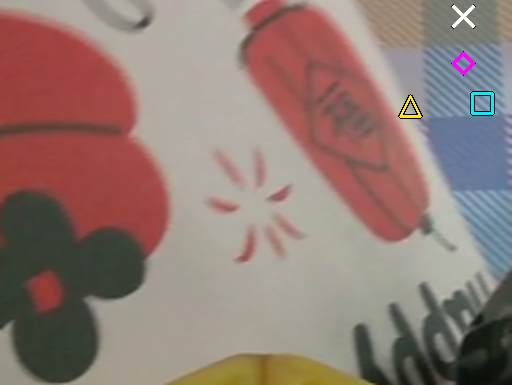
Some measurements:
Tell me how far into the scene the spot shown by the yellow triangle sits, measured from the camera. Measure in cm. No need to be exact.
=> Approximately 87 cm.
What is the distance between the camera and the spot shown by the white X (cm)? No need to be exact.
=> 88 cm from the camera.
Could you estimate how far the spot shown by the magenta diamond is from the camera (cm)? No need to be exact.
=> I'd estimate 87 cm.
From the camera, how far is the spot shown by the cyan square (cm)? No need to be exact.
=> The camera is 85 cm from the spot shown by the cyan square.
